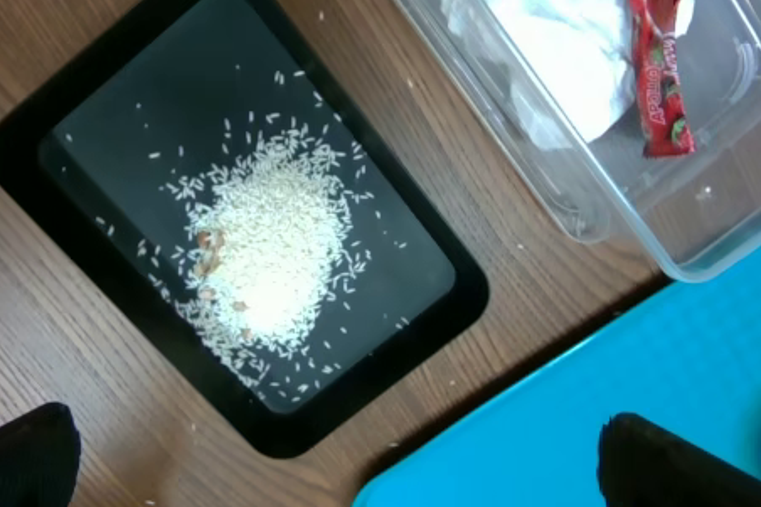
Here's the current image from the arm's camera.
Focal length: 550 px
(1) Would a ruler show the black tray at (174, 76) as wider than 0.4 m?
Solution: No.
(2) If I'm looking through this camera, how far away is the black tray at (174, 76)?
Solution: It's 342 mm away.
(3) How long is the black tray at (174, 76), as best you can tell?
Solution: around 295 mm
